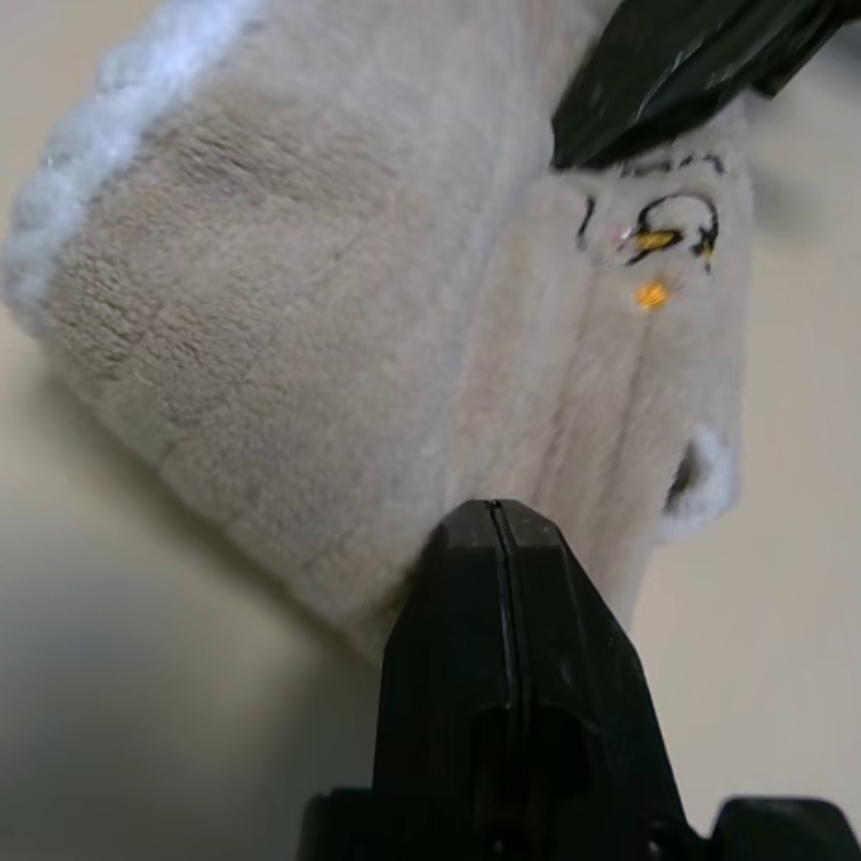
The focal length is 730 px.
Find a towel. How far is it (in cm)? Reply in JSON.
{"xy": [299, 251], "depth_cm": 10.0}
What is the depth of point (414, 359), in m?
0.105
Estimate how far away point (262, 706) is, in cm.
10.9
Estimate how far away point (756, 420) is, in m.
0.160
